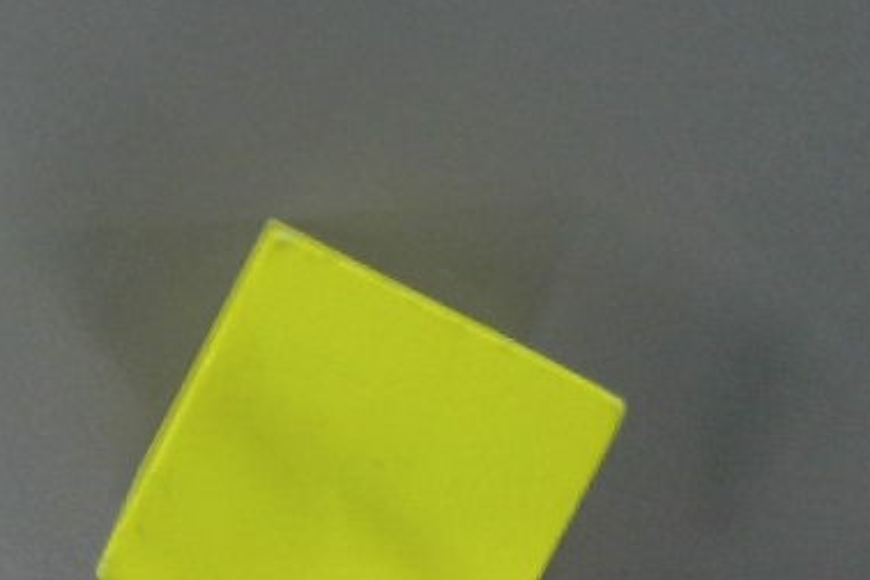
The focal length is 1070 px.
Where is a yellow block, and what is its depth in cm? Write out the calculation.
Position in the image: (362, 482)
Opposite edges: (178, 397), (538, 579)
Size in pixels = sqrt((538 - 178)^2 + (579 - 397)^2) = 403 px
Physical size ≈ 5.0 cm
Depth = focal length * physical size / size in pixels = 1070 * 5.0 / 403 = 13.3 cm
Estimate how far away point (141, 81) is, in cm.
17.8
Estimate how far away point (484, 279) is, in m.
0.182
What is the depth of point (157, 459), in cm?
13.1
